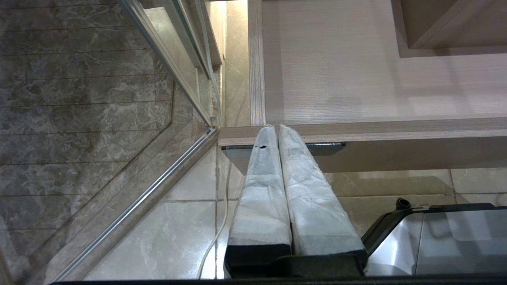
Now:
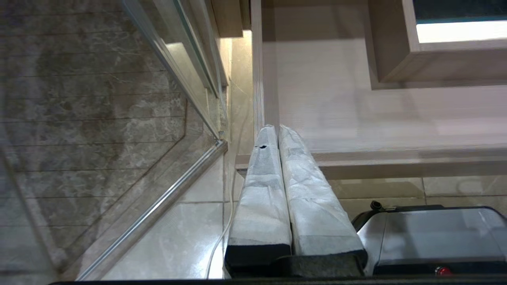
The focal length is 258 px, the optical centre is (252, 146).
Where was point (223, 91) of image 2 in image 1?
[216, 70]
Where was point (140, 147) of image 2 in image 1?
[119, 136]
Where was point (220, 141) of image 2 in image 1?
[212, 128]
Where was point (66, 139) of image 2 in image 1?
[33, 127]
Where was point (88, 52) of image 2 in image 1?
[61, 28]
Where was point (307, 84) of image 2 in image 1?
[317, 51]
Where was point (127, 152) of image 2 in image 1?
[104, 143]
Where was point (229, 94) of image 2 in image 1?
[223, 75]
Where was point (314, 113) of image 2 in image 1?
[327, 87]
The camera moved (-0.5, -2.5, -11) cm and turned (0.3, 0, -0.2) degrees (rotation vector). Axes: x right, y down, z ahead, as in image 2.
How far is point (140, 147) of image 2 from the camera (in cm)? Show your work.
In image 1: (119, 136)
Lens distortion: small
Corrected for the turn = (119, 136) rotated by (-0.3, 0, 0.2) degrees = (119, 137)
Shift in x = 119 − 140 = -21 px
Pixels from centre = 119 − 252 = -133 px
Depth = (focal length × move right − pixels from centre × move ahead) / shift = (258 × (-0.5) − (-133) × (-11)) / (-21) = (-129 − 1463) / (-21) = -1592 / (-21) = 75.8 cm
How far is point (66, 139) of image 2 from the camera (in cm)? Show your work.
In image 1: (33, 127)
Lens distortion: small
Corrected for the turn = (33, 127) rotated by (-0.3, 0, 0.2) degrees = (33, 128)
Shift in x = 33 − 66 = -33 px
Pixels from centre = 33 − 252 = -219 px
Depth = (focal length × move right − pixels from centre × move ahead) / shift = (258 × (-0.5) − (-219) × (-11)) / (-33) = (-129 − 2409) / (-33) = -2538 / (-33) = 76.9 cm
